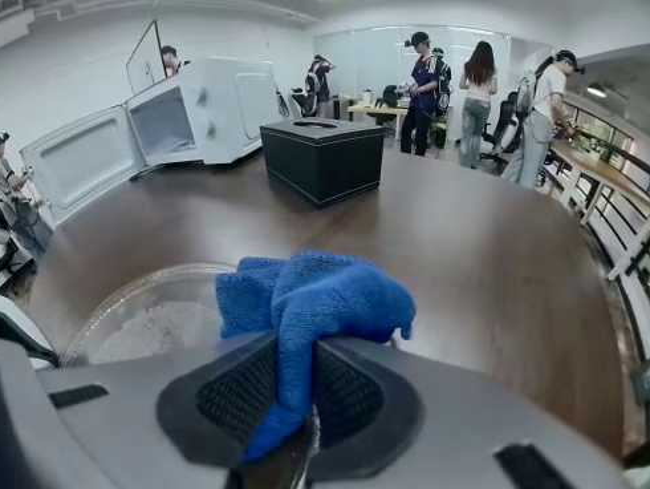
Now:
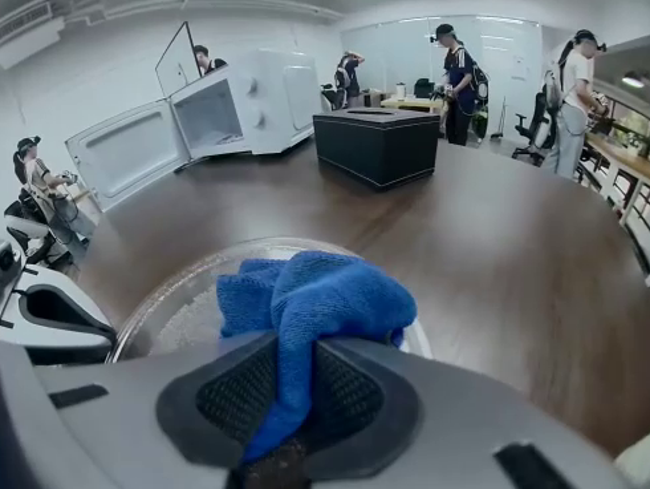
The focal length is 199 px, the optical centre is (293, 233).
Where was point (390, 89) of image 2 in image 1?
[359, 95]
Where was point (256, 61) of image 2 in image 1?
[205, 70]
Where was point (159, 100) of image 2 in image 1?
[115, 106]
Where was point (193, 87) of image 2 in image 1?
[149, 92]
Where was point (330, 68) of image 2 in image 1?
[300, 73]
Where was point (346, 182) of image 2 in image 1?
[288, 197]
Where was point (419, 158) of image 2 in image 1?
[362, 173]
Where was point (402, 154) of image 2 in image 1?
[341, 170]
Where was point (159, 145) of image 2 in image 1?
[115, 152]
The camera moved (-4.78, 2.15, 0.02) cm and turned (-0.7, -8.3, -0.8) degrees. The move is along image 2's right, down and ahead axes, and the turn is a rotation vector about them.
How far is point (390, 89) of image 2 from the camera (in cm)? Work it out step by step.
In image 1: (359, 95)
Lens distortion: too large to triangulate
Estimated depth ≈ 380.0 cm
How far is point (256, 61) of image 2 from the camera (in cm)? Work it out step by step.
In image 1: (205, 70)
Lens distortion: too large to triangulate
Estimated depth ≈ 35.1 cm
